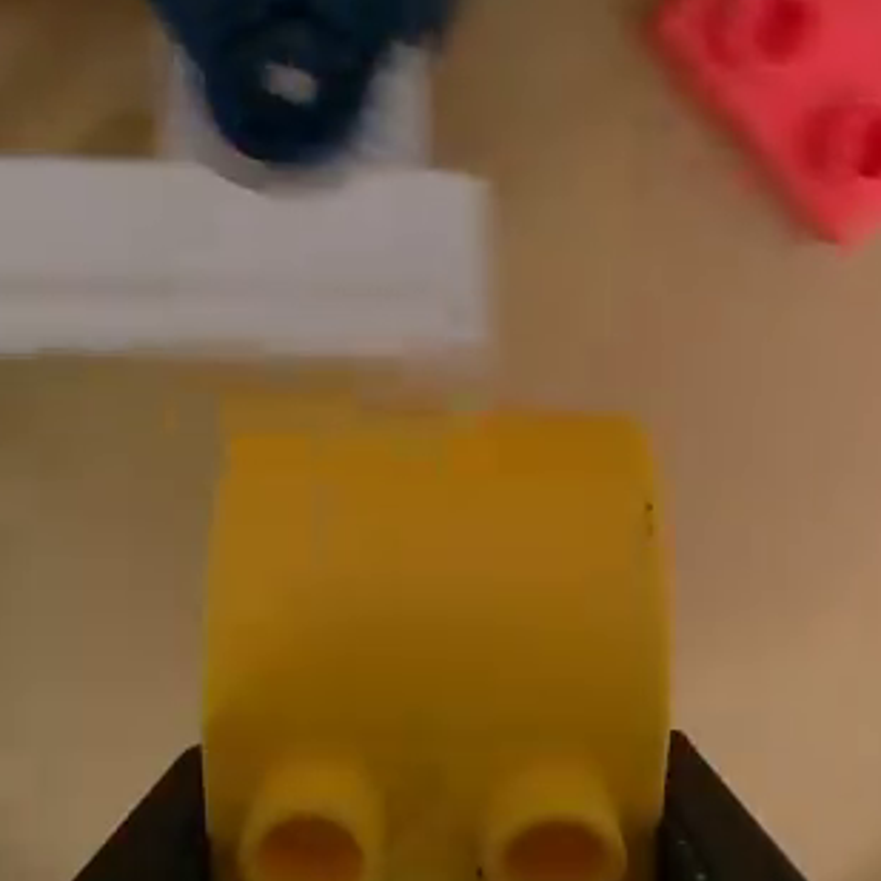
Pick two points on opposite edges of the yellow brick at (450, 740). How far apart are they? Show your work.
Physical span ≈ 3.1 cm
Edge pixels: (204, 730), (665, 750)
Apparent span = √((665 − 204)² + (750 − 730)²) = 461 px
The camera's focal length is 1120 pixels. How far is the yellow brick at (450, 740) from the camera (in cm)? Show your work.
Distance = focal length × physical span ÷ apparent span = 1120 × 3.1 ÷ 461 = 7.5 cm
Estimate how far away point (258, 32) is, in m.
0.09
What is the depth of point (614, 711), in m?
0.07
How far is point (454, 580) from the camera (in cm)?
7.5
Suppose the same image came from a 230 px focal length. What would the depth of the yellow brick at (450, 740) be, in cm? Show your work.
Distance = focal length × physical span ÷ apparent span = 230 × 3.1 ÷ 461 = 1.5 cm
